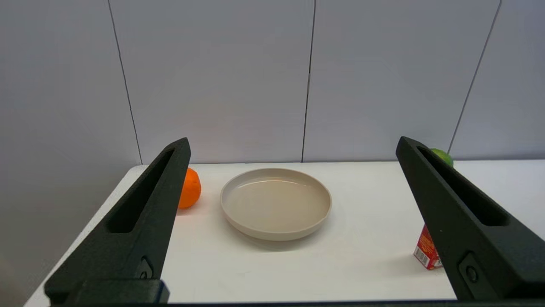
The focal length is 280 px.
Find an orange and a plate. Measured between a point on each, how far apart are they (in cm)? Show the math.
Orange: at (190, 195), depth: about 51.1 cm
Plate: at (275, 199), depth: about 55.6 cm
Gap across the image: about 15.9 cm
Depth gap = 55.6 - 51.1 = 4.5 cm
Total distance = sqrt(gap across the image^2 + depth gap^2) = sqrt(15.9^2 + 4.5^2) = 16.5 cm
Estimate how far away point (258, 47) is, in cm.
56.4
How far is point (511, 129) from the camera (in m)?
0.710
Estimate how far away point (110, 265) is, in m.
0.063
